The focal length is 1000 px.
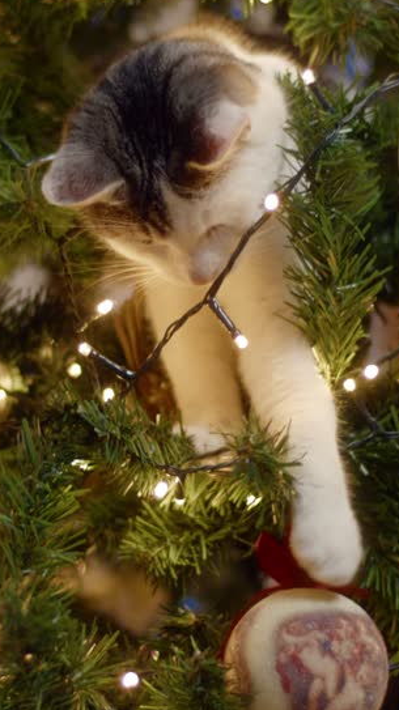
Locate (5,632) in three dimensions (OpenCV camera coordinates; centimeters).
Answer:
(-9, 13, 45)

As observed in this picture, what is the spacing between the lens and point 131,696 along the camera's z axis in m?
0.59

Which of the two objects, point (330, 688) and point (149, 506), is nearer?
point (330, 688)

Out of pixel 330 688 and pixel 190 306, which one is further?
pixel 190 306

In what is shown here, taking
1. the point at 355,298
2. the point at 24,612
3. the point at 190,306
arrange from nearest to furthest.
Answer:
the point at 24,612
the point at 355,298
the point at 190,306

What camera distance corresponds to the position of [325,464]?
564mm

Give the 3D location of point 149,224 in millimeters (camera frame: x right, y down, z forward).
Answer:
(-32, -85, 655)

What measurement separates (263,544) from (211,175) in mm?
230

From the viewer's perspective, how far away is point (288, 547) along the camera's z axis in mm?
558

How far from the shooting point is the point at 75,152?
637 mm

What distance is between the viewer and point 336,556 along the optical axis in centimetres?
54

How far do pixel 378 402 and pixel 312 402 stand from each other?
14 centimetres

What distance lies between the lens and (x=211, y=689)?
0.50 m

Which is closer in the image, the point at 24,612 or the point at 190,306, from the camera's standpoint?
the point at 24,612

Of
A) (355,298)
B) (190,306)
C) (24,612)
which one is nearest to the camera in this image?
(24,612)

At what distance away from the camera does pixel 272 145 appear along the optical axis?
641 mm

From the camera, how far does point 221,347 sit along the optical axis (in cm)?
68

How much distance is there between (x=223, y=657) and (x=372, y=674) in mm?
87

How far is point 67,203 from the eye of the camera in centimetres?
62

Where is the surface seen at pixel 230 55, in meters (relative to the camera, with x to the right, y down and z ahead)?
(0.02, -0.20, 0.67)

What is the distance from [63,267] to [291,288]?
146 millimetres

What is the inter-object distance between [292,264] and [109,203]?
132mm

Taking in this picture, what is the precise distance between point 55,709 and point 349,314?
270 mm
